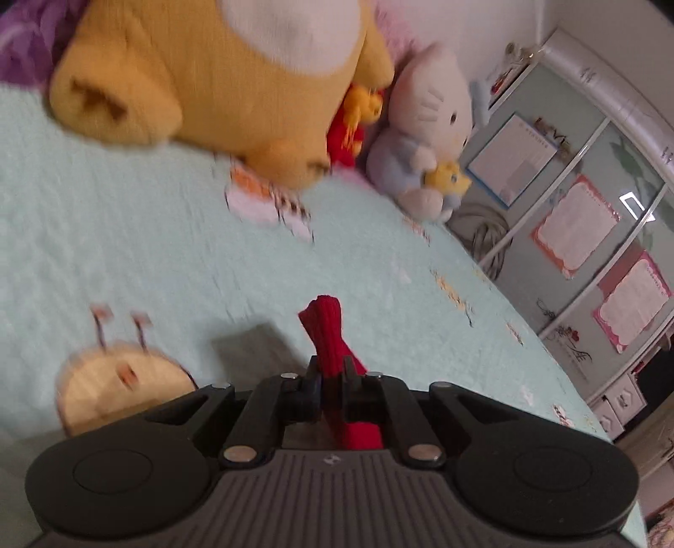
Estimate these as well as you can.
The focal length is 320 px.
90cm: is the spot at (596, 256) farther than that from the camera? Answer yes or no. Yes.
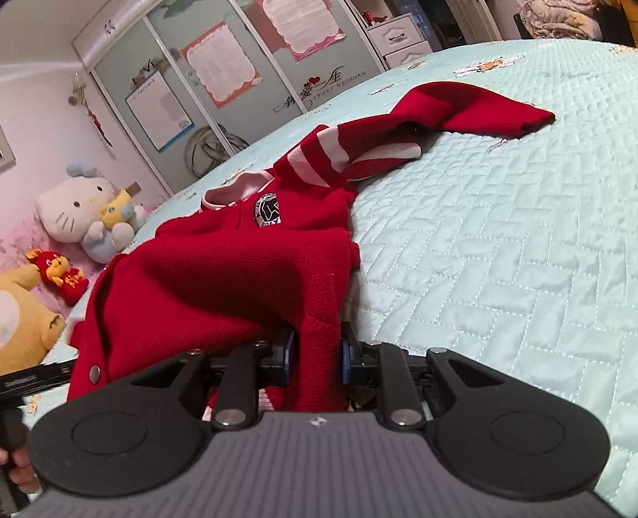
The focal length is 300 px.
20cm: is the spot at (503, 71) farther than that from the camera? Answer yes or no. Yes.
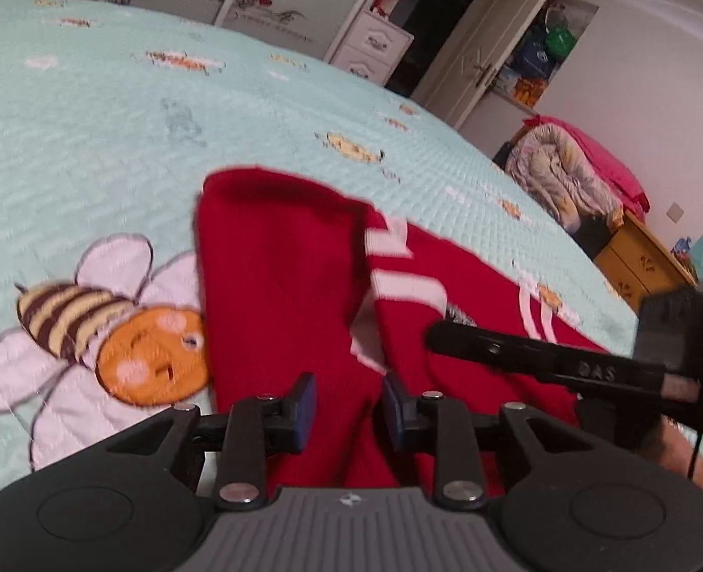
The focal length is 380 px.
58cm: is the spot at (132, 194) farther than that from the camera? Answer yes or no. No.
